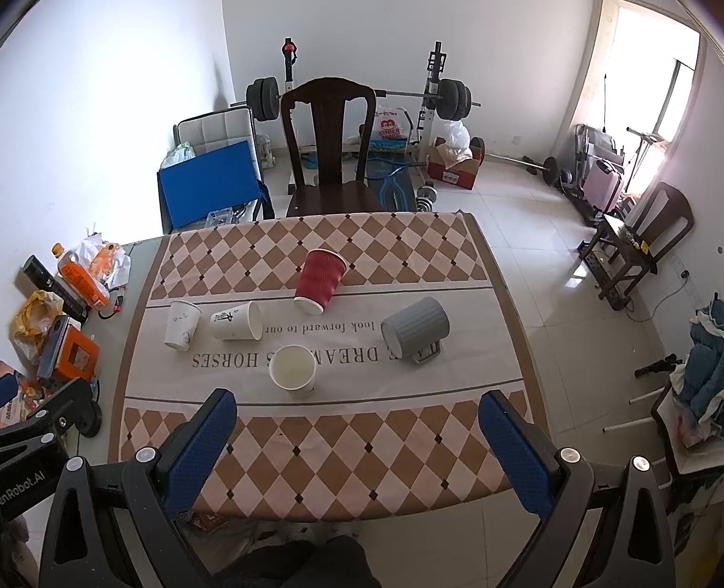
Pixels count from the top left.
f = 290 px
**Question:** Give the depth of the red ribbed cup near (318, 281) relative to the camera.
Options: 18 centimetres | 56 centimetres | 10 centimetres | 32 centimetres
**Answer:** 56 centimetres

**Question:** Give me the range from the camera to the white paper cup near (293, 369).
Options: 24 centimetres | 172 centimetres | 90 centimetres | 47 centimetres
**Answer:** 47 centimetres

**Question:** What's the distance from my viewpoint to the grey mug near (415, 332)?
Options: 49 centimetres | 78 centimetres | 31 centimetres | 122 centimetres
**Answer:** 49 centimetres

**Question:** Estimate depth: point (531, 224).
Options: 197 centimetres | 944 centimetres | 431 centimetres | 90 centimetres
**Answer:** 197 centimetres

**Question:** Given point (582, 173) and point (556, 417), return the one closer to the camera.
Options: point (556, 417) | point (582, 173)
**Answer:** point (556, 417)

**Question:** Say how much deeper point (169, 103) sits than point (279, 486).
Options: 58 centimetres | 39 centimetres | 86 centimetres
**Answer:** 58 centimetres

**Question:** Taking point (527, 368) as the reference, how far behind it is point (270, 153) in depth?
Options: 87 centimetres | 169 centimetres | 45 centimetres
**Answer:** 169 centimetres

